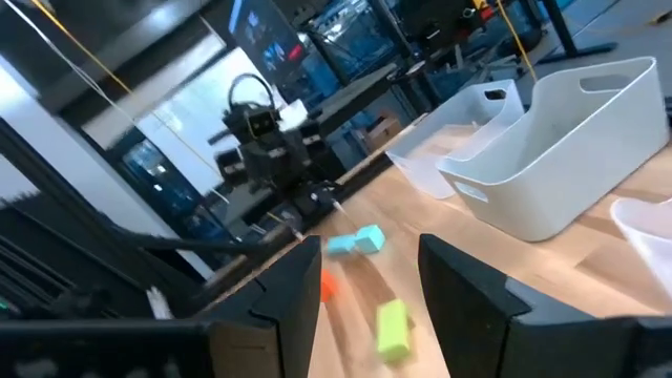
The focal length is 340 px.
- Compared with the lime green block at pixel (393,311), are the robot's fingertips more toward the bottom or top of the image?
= top
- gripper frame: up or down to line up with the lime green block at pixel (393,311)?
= down
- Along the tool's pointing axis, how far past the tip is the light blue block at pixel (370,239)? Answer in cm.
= 35.4
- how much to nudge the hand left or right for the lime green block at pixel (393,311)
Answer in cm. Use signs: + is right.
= 4.2
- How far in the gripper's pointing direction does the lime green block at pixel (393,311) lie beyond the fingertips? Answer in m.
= 0.196
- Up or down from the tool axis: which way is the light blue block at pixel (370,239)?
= down
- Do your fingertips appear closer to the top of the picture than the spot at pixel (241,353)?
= yes
